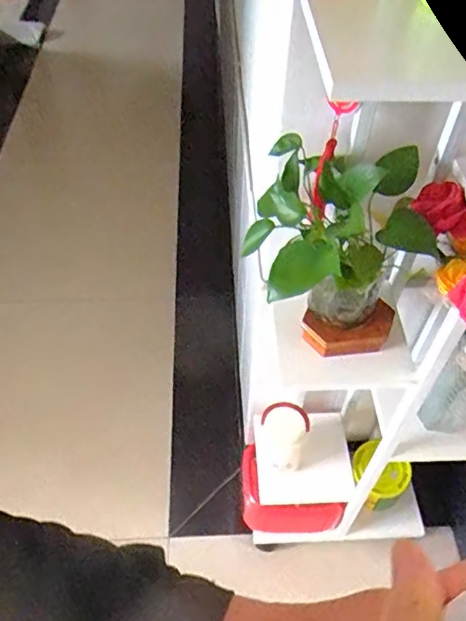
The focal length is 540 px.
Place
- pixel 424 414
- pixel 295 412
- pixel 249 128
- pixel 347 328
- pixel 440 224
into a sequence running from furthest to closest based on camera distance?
pixel 249 128, pixel 295 412, pixel 424 414, pixel 347 328, pixel 440 224

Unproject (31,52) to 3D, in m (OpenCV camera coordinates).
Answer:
(-0.902, -1.155, 2.423)

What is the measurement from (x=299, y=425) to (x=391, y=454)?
0.21 metres

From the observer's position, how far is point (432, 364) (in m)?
0.73

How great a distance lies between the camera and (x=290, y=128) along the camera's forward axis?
701 mm

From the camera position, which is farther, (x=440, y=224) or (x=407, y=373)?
(x=407, y=373)

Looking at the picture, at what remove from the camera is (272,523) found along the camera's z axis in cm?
130.1

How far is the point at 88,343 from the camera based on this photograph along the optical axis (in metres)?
2.27

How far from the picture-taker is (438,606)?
0.24m

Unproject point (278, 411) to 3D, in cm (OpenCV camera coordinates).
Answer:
(9.3, 20.8, 111.8)

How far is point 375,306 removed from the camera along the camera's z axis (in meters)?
0.77

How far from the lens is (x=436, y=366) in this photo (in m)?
0.74

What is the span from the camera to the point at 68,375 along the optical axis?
7.656 feet

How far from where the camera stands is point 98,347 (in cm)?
219.2

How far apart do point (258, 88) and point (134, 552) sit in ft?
3.63

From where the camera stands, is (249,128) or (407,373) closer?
(407,373)

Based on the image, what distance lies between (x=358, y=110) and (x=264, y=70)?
60.1 centimetres

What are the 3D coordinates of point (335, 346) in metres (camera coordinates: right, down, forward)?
(0.148, 0.053, 0.782)

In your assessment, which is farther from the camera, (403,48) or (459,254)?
(459,254)

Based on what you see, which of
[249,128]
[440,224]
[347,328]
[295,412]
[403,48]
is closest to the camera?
[403,48]

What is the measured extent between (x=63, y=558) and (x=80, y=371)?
1.94 m

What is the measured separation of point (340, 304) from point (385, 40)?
337 millimetres
